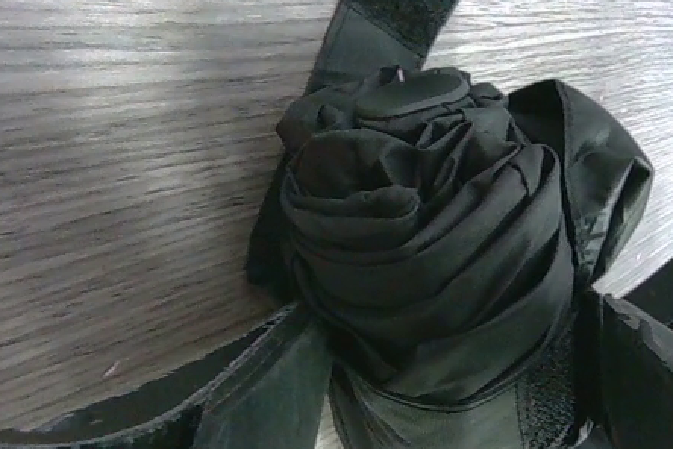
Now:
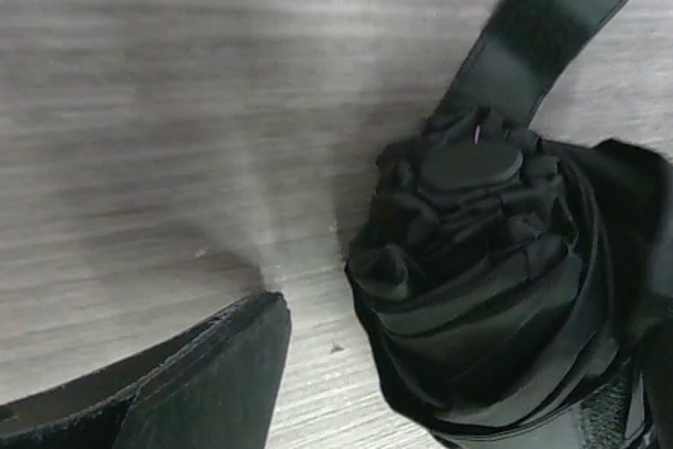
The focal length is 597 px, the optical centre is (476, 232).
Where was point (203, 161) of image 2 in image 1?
[105, 263]
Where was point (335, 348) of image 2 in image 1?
hidden
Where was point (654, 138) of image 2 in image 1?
hidden
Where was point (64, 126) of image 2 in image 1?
out of view
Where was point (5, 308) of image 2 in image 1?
out of view
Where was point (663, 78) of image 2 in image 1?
hidden
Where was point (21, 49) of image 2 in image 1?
out of view
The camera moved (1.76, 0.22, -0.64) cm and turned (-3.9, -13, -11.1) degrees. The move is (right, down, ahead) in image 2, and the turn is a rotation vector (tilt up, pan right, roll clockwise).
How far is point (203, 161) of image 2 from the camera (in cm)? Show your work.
In image 1: (105, 263)
Lens distortion: small
With the camera's turn undone = (105, 263) rotated by (3.9, 13, 11.1) degrees = (275, 169)
Shift in x = 275 - 203 = 72 px
Pixels from centre = 275 - 476 = -201 px
Depth = (focal length × move right - pixels from centre × move ahead) / shift = (597 × 1.76 - (-201) × (-0.64)) / 72 = (1050.72 - 128.64) / 72 = 922.08 / 72 = 12.8 cm
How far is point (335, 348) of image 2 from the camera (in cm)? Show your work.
In image 1: hidden, so can't triangulate
Depth ≈ 17.6 cm
